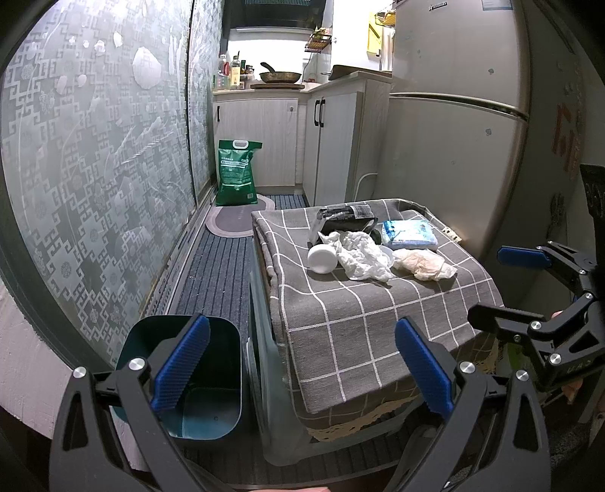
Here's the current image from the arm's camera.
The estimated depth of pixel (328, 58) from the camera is 113.1 centimetres.
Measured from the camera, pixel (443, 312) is 19.9 centimetres away.
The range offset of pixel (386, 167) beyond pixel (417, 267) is 33.6 centimetres.
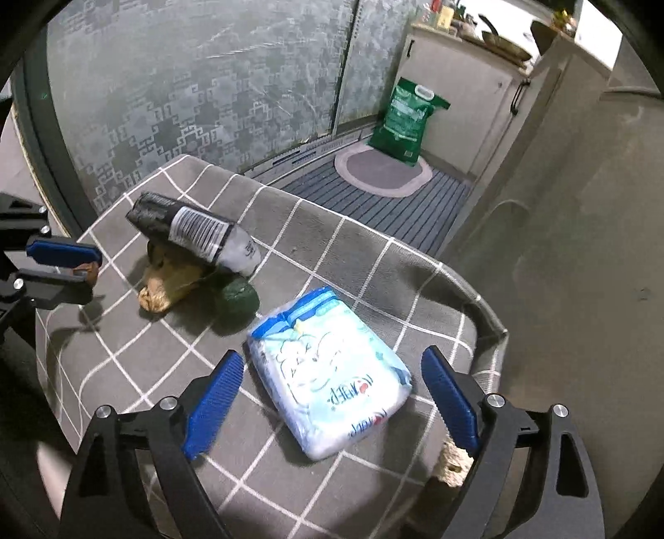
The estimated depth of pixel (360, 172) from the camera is 102.2 centimetres.
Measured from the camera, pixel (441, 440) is 10.2 centimetres away.
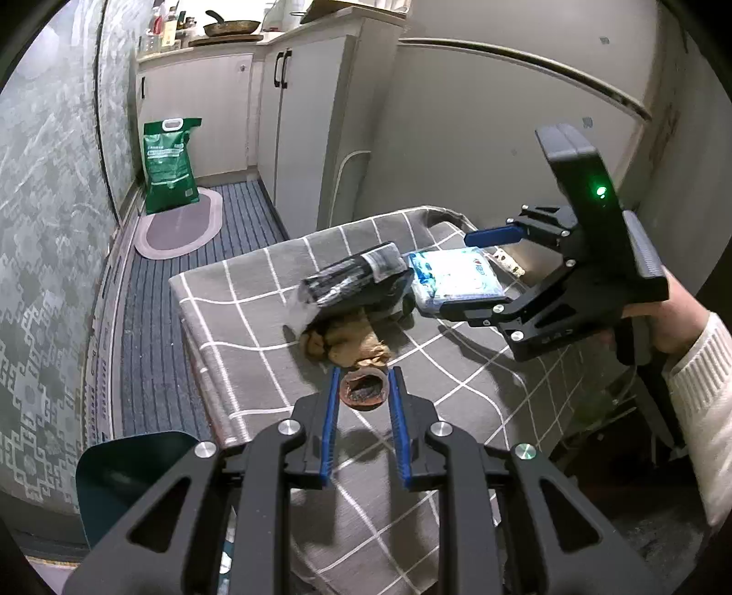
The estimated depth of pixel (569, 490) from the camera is 4.4 centimetres.
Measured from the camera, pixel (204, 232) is 92.5 centimetres away.
